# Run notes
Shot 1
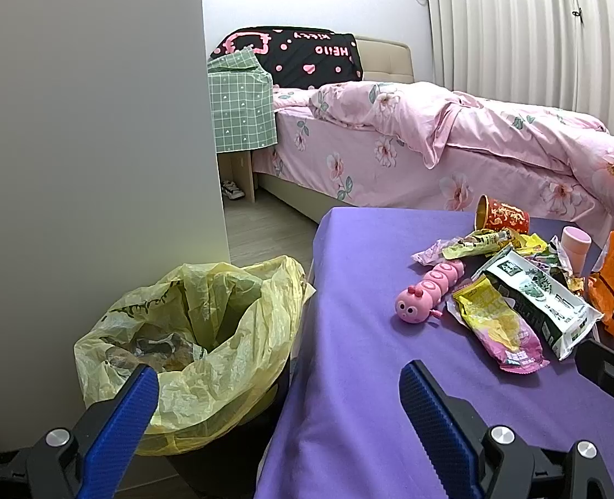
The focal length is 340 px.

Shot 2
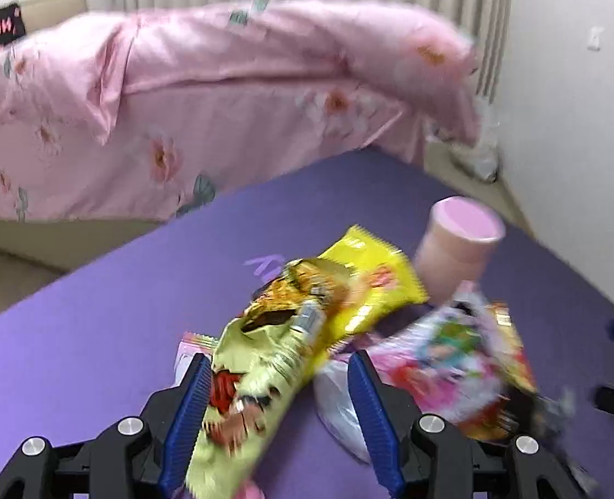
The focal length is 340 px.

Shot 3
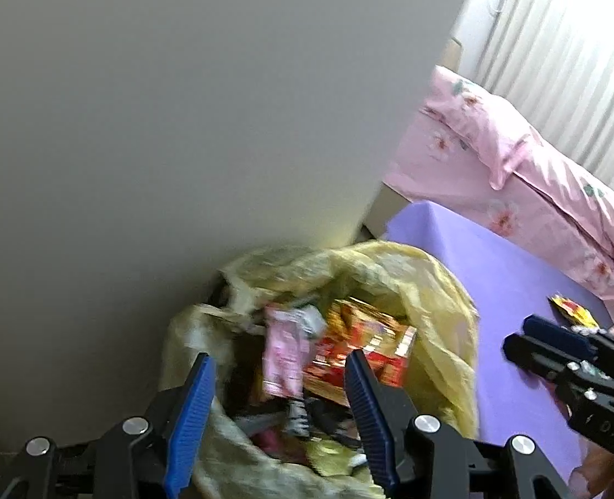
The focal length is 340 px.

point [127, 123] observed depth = 159mm
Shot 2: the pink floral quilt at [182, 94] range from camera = 463mm
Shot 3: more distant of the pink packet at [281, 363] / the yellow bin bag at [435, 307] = The yellow bin bag
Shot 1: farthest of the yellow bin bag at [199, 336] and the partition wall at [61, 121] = The yellow bin bag
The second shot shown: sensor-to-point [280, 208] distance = 315mm
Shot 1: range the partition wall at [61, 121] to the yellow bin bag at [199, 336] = 308mm
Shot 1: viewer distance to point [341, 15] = 2153mm
